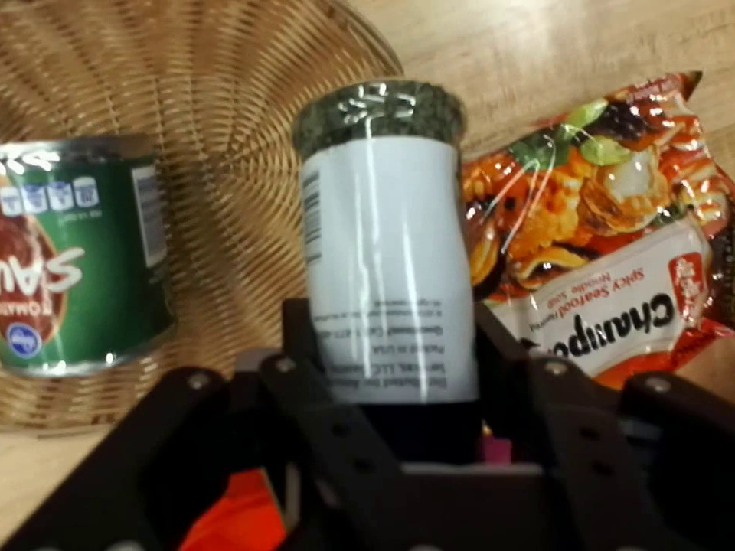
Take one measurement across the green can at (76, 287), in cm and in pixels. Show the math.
Real size ≈ 7.3 cm
Edge pixels: (58, 140), (87, 375)
Size in the image = √((87 - 58)² + (375 - 140)²) = 237 px
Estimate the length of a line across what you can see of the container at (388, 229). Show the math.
Real size ≈ 4.1 cm
Edge pixels: (306, 280), (469, 269)
Size in the image = √((469 - 306)² + (280 - 269)²) = 163 px
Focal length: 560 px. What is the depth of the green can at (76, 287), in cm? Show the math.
Depth = focal length × real size / size in the image = 560 × 7.3 / 237 = 17.2 cm
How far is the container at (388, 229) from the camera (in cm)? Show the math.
Depth = focal length × real size / size in the image = 560 × 4.1 / 163 = 14.1 cm
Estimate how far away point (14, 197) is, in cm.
16.3
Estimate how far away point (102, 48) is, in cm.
20.7
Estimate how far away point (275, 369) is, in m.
0.123
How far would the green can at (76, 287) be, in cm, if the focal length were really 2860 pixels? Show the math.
Depth = focal length × real size / size in the image = 2860 × 7.3 / 237 = 88.1 cm
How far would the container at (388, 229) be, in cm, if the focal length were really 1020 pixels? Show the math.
Depth = focal length × real size / size in the image = 1020 × 4.1 / 163 = 25.7 cm
